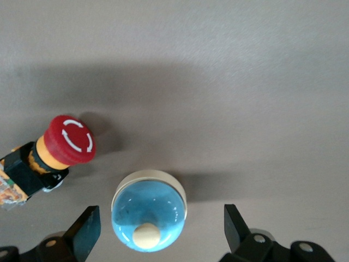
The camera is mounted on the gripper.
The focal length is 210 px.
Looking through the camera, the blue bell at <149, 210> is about 15 cm away.
